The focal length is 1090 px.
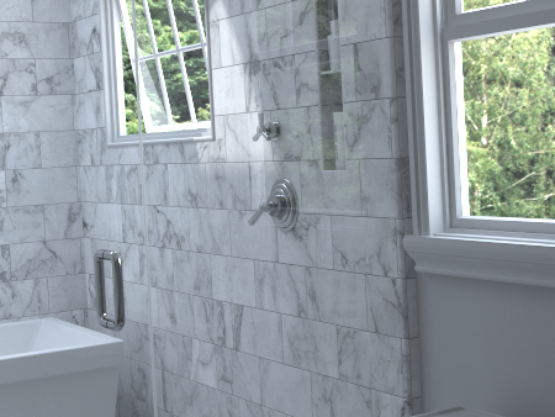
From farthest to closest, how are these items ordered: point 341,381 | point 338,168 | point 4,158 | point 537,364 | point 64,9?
point 64,9
point 4,158
point 338,168
point 341,381
point 537,364

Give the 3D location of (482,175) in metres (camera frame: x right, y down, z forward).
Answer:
(2.77, -0.44, 14.63)

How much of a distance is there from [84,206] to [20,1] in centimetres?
145

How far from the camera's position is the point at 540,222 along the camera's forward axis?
257 centimetres

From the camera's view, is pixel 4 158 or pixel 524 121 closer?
pixel 4 158

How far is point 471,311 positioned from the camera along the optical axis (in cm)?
275

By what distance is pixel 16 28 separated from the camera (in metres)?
7.02

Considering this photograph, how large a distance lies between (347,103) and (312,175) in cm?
49

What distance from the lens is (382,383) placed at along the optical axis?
17.9 ft

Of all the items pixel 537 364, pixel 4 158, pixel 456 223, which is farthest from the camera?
pixel 4 158

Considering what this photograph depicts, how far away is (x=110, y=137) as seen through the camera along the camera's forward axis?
6703mm

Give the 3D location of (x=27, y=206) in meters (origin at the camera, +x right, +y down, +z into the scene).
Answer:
(-1.48, -0.01, 6.58)

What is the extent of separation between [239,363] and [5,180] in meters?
1.94

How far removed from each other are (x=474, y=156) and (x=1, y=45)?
8942 millimetres

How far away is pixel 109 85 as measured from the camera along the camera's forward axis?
6843 millimetres

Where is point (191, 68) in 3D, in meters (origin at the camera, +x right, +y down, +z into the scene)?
(-0.52, -0.86, 6.69)

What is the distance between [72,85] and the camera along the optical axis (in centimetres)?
705

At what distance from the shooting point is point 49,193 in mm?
6688

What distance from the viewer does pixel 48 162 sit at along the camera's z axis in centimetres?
676

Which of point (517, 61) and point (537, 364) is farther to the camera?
point (517, 61)

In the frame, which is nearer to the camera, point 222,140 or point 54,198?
point 222,140

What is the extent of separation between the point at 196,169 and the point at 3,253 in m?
1.25

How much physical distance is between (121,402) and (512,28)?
4177mm
